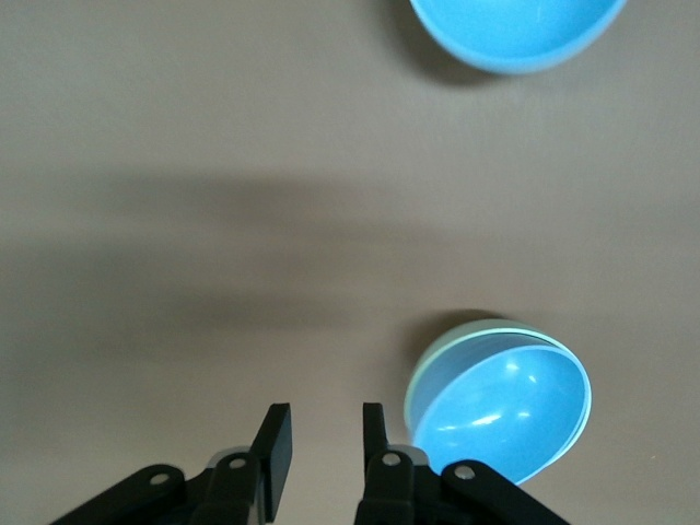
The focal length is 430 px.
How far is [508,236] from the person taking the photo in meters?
0.325

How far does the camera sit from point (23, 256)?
1.080 feet

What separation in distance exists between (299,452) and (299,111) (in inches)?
11.55

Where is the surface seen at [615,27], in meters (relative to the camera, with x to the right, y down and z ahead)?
(0.175, -0.160, 0.281)

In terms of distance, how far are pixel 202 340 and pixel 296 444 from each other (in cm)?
12.8

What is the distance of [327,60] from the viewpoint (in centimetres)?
28.8

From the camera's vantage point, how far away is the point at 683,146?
304 mm

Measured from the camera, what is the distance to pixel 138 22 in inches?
11.02

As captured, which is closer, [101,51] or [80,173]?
[101,51]

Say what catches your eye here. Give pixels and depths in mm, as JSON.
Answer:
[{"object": "green bowl", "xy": [429, 378], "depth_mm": 292}, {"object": "blue bowl", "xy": [503, 410], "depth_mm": 339}]

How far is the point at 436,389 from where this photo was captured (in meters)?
0.282

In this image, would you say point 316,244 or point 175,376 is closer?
point 316,244

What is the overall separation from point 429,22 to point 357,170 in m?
0.107

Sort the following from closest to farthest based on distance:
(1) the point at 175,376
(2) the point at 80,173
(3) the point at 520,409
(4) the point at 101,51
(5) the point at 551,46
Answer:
(5) the point at 551,46 < (4) the point at 101,51 < (2) the point at 80,173 < (3) the point at 520,409 < (1) the point at 175,376

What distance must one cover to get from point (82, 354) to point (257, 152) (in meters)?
0.230

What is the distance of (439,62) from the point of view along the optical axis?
0.946ft

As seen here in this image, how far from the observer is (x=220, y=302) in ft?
1.120

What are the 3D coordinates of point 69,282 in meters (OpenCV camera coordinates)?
(-0.227, 0.012, 0.336)
